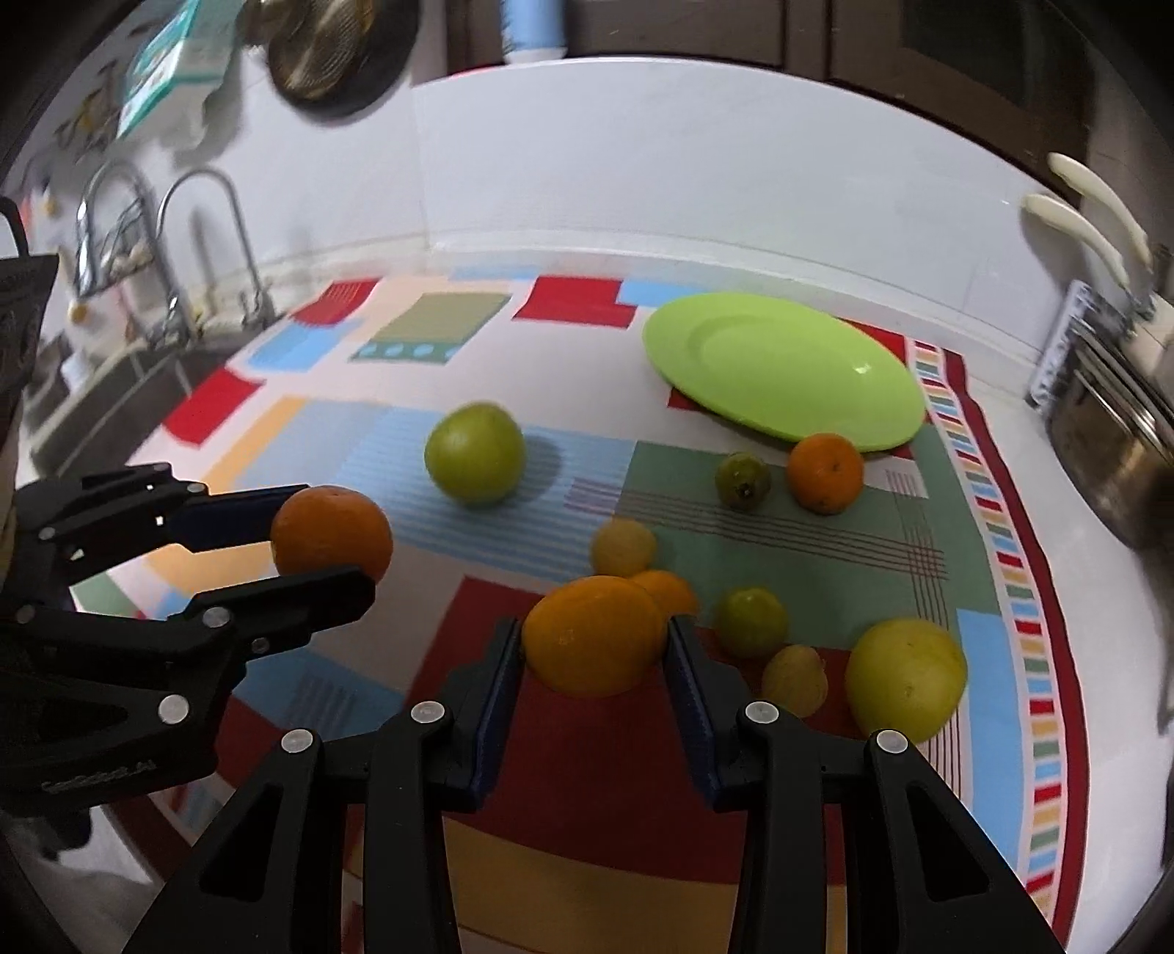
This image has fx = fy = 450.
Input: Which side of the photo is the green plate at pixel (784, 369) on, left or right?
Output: Right
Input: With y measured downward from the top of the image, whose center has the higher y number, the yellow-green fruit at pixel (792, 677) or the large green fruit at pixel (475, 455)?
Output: The yellow-green fruit
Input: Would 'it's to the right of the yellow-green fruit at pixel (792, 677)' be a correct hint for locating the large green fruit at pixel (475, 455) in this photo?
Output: No
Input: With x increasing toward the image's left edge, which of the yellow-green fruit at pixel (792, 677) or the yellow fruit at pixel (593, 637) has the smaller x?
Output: The yellow-green fruit
